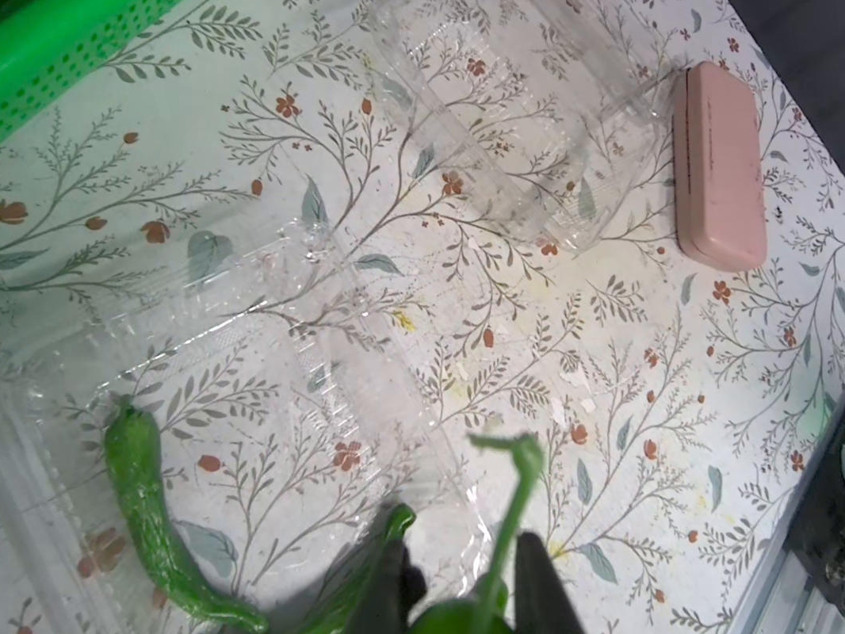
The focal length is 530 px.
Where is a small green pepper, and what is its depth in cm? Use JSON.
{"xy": [133, 437], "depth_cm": 21.1}
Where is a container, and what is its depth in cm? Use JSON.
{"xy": [540, 120], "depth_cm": 38.5}
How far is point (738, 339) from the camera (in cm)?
41.3
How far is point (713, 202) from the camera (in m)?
0.398
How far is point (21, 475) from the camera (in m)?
0.210
